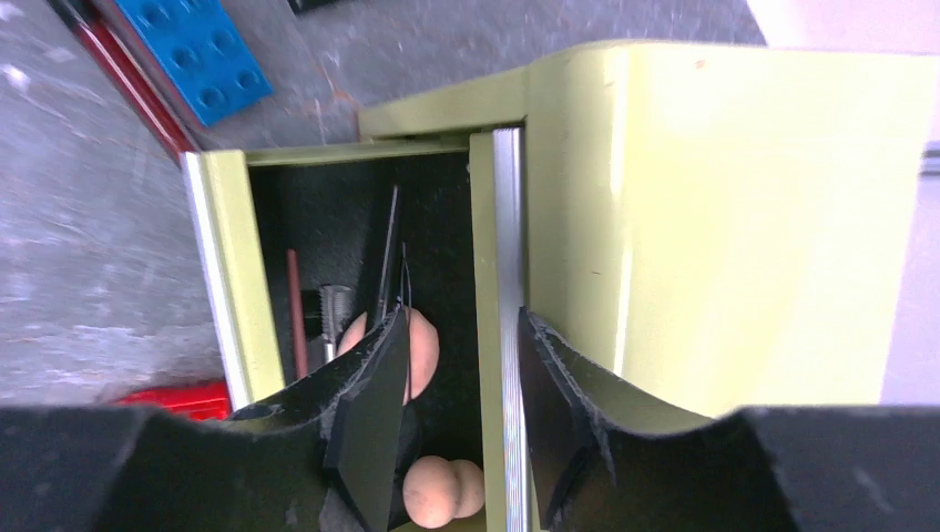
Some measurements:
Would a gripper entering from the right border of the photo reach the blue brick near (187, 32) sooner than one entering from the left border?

no

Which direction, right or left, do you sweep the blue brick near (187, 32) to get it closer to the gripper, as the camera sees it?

right

